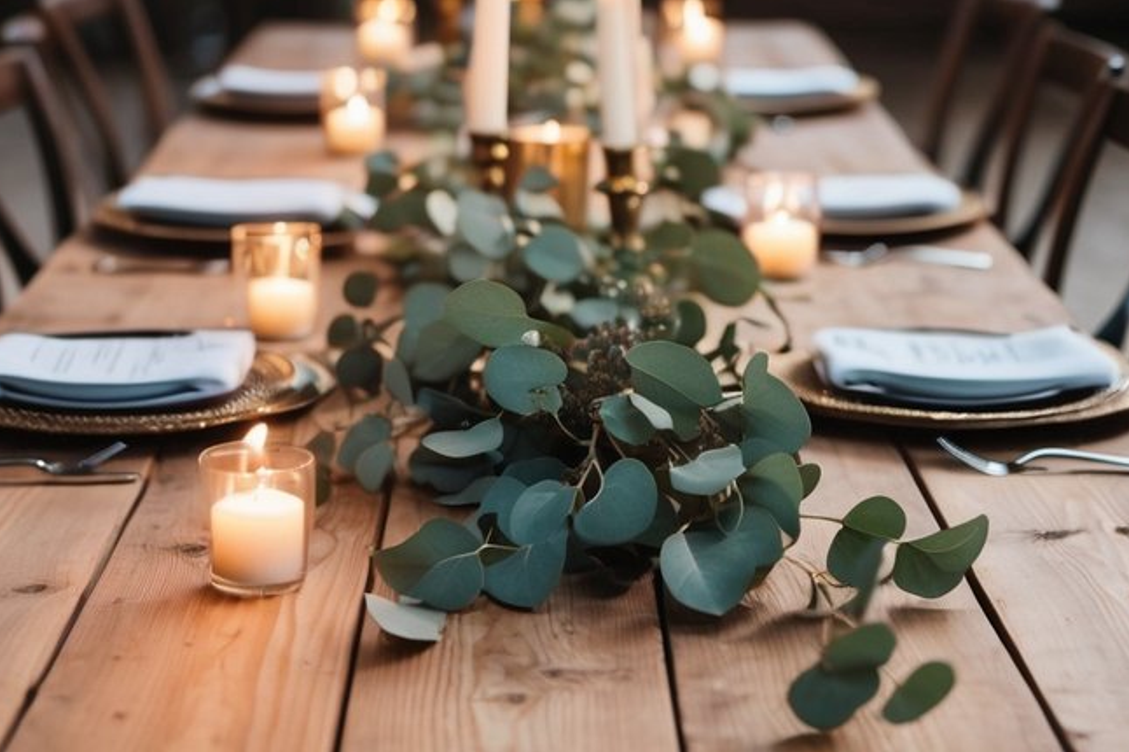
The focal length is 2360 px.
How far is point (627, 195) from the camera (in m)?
2.209
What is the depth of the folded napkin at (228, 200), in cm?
285.7
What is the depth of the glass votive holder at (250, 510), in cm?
158.6
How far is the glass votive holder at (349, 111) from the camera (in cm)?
334.0
